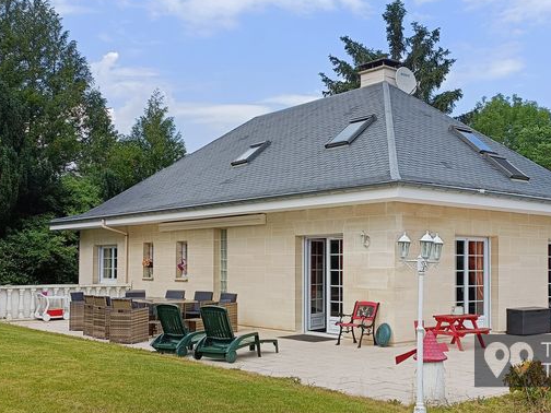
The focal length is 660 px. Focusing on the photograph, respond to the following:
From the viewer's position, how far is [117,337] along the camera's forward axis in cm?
1270

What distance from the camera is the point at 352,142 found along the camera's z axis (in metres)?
14.9

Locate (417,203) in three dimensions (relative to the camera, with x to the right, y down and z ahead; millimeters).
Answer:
(2760, -55, 12660)

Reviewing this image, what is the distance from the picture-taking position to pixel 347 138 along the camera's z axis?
49.7ft

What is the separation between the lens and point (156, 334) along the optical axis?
45.0 ft

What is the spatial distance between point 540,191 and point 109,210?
12.7 m

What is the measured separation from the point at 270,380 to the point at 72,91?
3360 centimetres

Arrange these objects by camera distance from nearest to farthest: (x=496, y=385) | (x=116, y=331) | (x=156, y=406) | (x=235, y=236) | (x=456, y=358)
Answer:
(x=156, y=406) → (x=496, y=385) → (x=456, y=358) → (x=116, y=331) → (x=235, y=236)

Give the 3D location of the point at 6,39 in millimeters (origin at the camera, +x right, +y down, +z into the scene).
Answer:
(-14161, -8767, 36555)

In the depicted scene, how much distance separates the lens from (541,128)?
1387 inches

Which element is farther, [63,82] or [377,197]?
[63,82]

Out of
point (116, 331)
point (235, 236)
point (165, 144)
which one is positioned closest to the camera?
point (116, 331)

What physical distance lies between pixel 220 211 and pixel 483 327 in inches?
253

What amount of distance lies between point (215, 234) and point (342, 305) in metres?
4.62

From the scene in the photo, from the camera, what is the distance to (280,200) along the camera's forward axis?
1358 centimetres

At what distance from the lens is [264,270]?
15224mm

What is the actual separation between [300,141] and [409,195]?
20.0 feet

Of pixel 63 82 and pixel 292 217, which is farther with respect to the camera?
pixel 63 82

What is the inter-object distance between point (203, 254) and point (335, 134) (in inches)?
179

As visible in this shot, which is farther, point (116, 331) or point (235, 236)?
point (235, 236)

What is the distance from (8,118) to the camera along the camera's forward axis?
27.1 m

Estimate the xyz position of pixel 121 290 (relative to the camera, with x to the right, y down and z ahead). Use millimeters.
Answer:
(-4324, 2378, 18943)

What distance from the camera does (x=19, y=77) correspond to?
119ft
